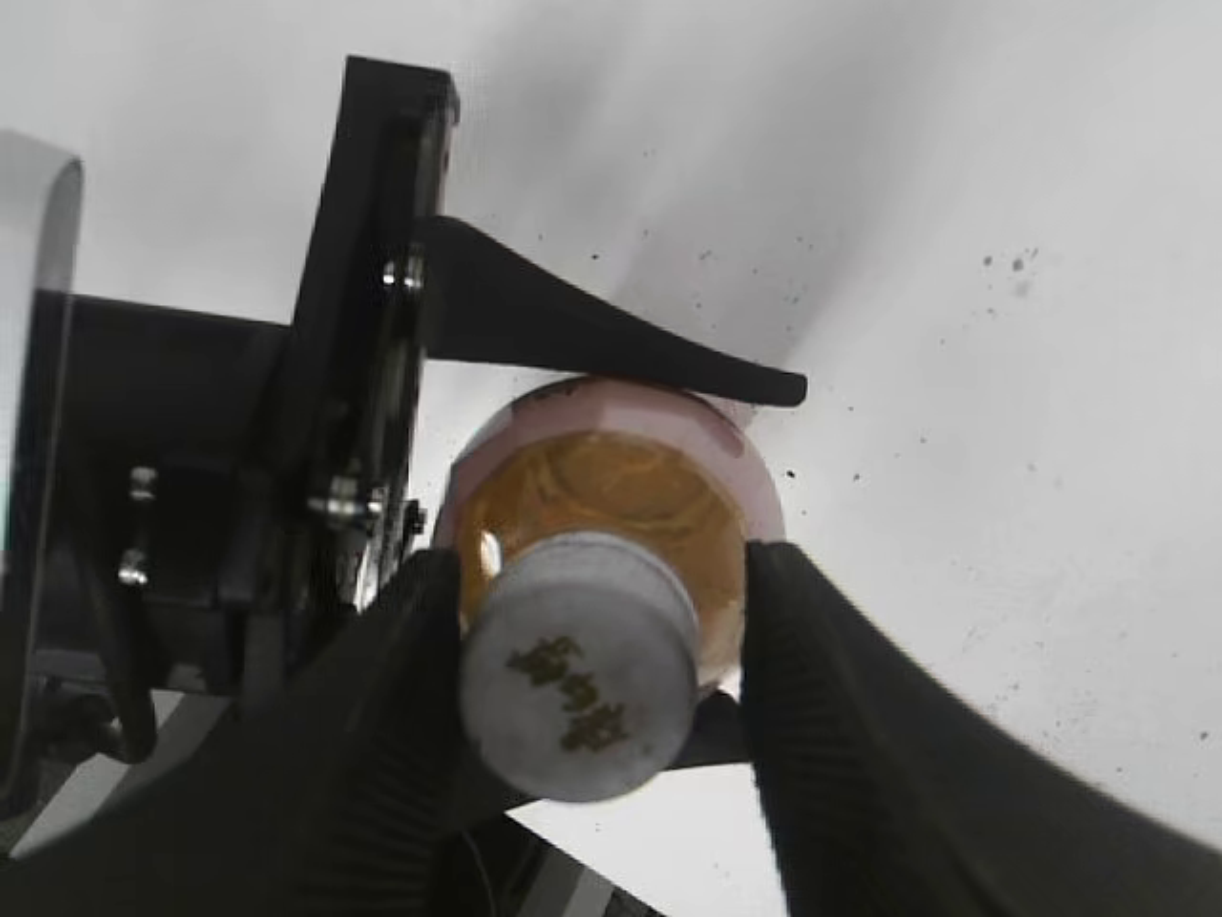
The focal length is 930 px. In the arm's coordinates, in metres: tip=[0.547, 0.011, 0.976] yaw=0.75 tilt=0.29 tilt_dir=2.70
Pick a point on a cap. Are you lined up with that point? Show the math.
Cap: pixel (579, 667)
Where the gripper would land: (606, 620)
Offset right in the image ≈ -0.001 m
Offset up in the image ≈ 0.001 m
Image right, in the arm's axes = (cos(yaw), sin(yaw)) = (cos(0.75), sin(0.75)) = (0.732, 0.682)
Image up, in the arm's axes = (-sin(yaw), cos(yaw)) = (-0.682, 0.732)
Move = offset right × image right + offset up × image up = -0.001 × (0.732, 0.682) + 0.001 × (-0.682, 0.732) = (-0.001, 0.000) m
New position = tip + move = (0.547, 0.011) + (-0.001, 0.000) = (0.546, 0.011) m
Length of the move = √((-0.001)² + 0.000²) = 0.001 m
Lined up (within 0.02 m)? 0.001 < 0.02, so yes
